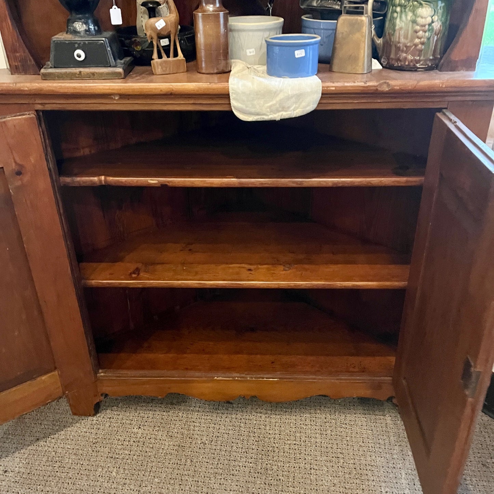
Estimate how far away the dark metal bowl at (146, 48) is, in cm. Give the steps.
Endpoints: (120, 45), (194, 44)
True size ≈ 17.9 cm
Size in pixels = √((194 − 120)² + (45 − 44)²) = 74 px
Focal length ≈ 450 px
Distance = focal length × true size / size in pixels = 450 × 17.9 / 74 = 108.9 cm
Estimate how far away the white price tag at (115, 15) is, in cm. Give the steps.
Endpoints: (114, 2), (116, 25)
True size ≈ 5.2 cm
Size in pixels = √((116 − 114)² + (25 − 2)²) = 23 px
Distance = focal length × true size / size in pixels = 450 × 5.2 / 23 = 101.7 cm
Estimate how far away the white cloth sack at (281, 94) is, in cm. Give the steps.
Endpoints: (229, 80), (320, 99)
True size ≈ 19.1 cm
Size in pixels = √((320 − 229)² + (99 − 80)²) = 93 px
Distance = focal length × true size / size in pixels = 450 × 19.1 / 93 = 92.4 cm
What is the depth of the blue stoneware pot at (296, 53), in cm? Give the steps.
Endpoints: (266, 55), (318, 55)
True size ≈ 10.8 cm
Size in pixels = 318 − 266 = 52 px
Distance = focal length × true size / size in pixels = 450 × 10.8 / 52 = 93.5 cm
